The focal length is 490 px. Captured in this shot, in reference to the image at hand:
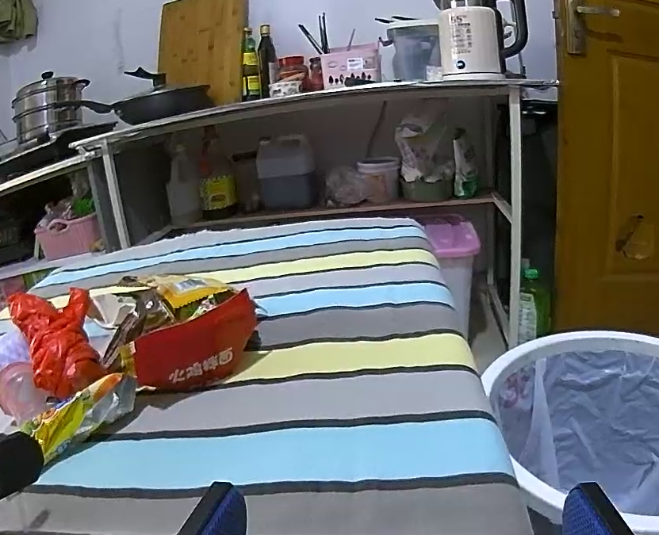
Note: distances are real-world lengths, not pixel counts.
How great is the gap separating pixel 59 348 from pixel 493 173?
1348mm

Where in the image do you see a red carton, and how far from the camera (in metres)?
(198,351), 0.304 metres

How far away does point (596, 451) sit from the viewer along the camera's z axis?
1.342 feet

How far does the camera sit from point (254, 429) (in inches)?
10.34

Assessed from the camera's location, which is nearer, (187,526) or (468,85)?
(187,526)

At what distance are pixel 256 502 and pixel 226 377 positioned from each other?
0.130 metres

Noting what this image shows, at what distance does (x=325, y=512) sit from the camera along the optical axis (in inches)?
7.53

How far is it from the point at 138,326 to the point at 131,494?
0.134m

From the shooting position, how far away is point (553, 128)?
125.3cm

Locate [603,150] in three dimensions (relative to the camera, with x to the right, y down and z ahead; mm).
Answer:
(657, -322, 1056)

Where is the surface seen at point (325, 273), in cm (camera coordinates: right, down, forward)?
(-0.4, 0.6, 49.8)

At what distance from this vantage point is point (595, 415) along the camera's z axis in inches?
15.86

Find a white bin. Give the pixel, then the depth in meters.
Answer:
(634, 418), 0.382 meters

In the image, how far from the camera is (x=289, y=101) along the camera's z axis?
42.16 inches

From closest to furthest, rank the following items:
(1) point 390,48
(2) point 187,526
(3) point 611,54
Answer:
(2) point 187,526, (3) point 611,54, (1) point 390,48

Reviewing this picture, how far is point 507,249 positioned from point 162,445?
51.55 inches

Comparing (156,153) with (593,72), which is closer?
(593,72)

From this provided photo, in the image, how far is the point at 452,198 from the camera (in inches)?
53.26

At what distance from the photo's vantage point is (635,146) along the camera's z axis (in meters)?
1.036
